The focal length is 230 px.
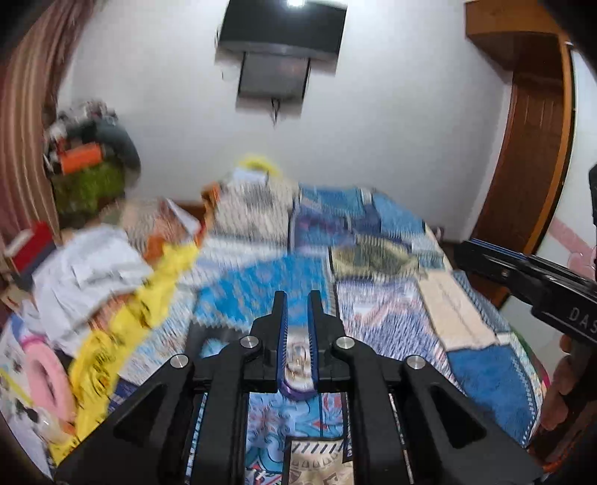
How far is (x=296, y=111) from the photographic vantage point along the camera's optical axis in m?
1.279

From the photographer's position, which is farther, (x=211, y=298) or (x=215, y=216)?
(x=215, y=216)

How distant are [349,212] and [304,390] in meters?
0.700

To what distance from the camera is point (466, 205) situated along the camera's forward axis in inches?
70.31

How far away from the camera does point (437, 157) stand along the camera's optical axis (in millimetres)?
1518

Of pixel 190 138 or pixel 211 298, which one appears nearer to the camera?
pixel 211 298

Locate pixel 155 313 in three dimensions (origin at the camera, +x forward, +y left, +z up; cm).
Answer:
(35.3, 26.9, -13.6)

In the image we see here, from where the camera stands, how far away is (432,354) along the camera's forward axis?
0.847ft

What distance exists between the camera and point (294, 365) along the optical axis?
0.252 metres

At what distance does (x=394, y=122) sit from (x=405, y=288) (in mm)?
1416

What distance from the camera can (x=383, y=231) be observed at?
0.766 meters

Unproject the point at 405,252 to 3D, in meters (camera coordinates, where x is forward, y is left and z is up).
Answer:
(0.604, -0.300, -0.033)

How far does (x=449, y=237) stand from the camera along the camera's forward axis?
78.07 inches

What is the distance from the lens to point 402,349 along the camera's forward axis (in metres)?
0.266

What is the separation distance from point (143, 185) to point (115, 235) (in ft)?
2.951

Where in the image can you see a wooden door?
(530, 157)

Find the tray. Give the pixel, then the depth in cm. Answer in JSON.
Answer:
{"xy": [295, 392], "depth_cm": 22.0}

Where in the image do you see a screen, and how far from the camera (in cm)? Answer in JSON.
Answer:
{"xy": [280, 45], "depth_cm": 97.1}

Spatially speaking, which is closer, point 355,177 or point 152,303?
point 152,303

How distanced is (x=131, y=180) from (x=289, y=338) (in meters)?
1.715
